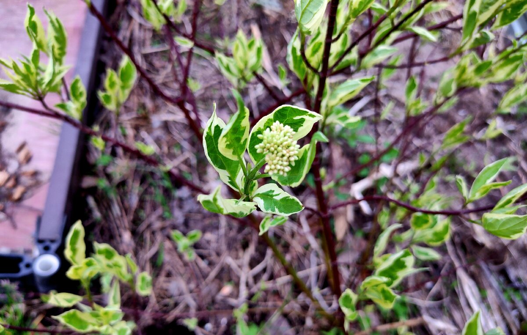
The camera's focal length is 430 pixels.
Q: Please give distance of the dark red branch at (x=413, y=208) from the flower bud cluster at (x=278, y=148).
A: 0.140 meters
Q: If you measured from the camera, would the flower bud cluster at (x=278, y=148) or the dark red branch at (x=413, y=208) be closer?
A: The flower bud cluster
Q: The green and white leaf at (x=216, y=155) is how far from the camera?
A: 0.241 meters
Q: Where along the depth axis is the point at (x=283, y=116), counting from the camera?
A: 0.237 meters
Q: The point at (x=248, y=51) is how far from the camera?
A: 0.428 meters
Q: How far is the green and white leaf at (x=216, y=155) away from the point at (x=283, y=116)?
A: 0.043 meters
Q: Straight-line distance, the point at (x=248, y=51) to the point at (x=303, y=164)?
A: 0.211 meters
